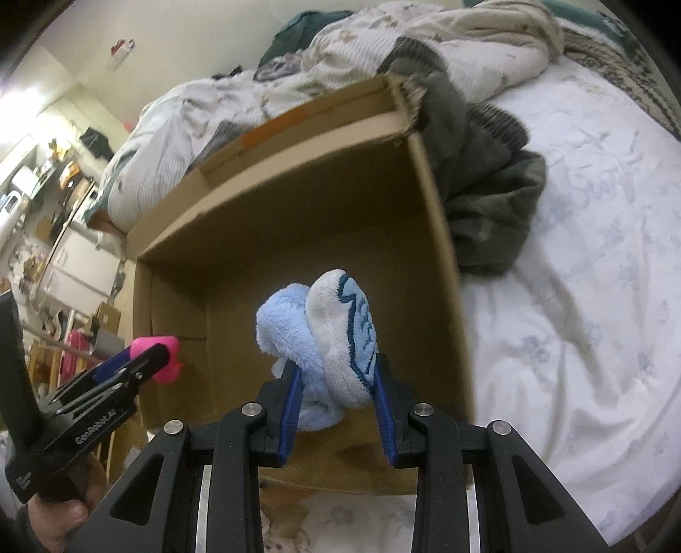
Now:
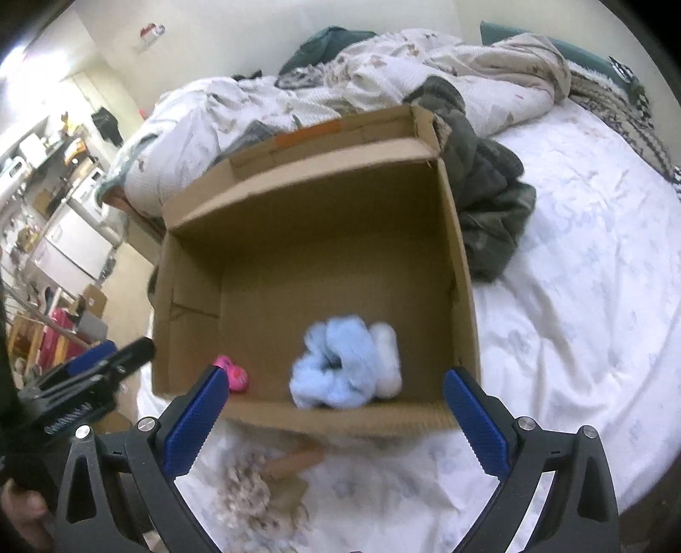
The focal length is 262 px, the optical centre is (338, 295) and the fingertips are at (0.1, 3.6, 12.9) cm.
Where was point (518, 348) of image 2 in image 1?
[535, 356]
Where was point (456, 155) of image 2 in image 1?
[442, 126]
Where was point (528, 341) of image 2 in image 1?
[547, 347]
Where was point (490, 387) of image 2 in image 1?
[501, 408]
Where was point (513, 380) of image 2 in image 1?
[529, 397]
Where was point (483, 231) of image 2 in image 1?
[486, 217]
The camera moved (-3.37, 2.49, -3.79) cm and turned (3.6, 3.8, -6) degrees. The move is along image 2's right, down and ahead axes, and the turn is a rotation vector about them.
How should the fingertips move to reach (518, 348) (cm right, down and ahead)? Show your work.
Match in image 1: (535, 356)
Lens distortion: too large to triangulate
Depth by eye ≈ 21.0 cm
Right of the camera ≈ 17.7 cm
Down from the camera ≈ 5.2 cm
Offset = (right, down, depth) − fingertips = (17.7, 5.2, 21.0) − (0.1, 3.6, 12.9) = (17.6, 1.6, 8.1) cm
Would closing now pinch that exact spot? no
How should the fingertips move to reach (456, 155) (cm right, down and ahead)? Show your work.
Match in image 1: (442, 126)
Lens distortion: too large to triangulate
Depth by eye ≈ 21.5 cm
Right of the camera ≈ 11.8 cm
Down from the camera ≈ -13.9 cm
Offset = (right, down, depth) − fingertips = (11.8, -13.9, 21.5) − (0.1, 3.6, 12.9) = (11.7, -17.5, 8.6) cm
Would closing now pinch that exact spot? no
